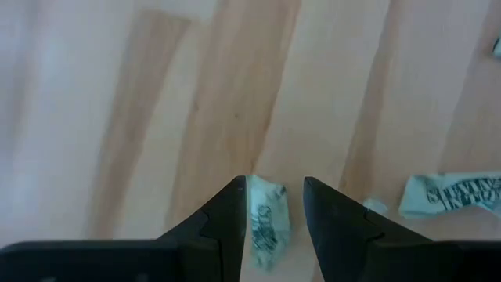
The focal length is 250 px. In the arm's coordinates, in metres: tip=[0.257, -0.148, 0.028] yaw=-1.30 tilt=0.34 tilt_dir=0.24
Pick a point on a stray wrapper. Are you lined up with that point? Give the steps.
Stray wrapper: at (268, 208)
Spot straight below the gripper: (271, 179)
Error right in the picture ≈ -0.001 m
Error up in the picture ≈ -0.015 m
Picture right, in the arm's axes = (cos(yaw), sin(yaw)) = (cos(-1.30), sin(-1.30)) = (0.267, -0.964)
Picture up, in the arm's axes = (-sin(yaw), cos(yaw)) = (0.964, 0.267)
Move = error right · picture right + error up · picture up = -0.001 · (0.267, -0.964) + (-0.015) · (0.964, 0.267) = (-0.015, -0.003) m
Target = tip + move = (0.257, -0.148) + (-0.015, -0.003) = (0.242, -0.151) m
Distance to move = √((-0.015)² + (-0.003)²) = 0.015 m
Lined up (within 0.02 m)? 0.015 < 0.02, so yes
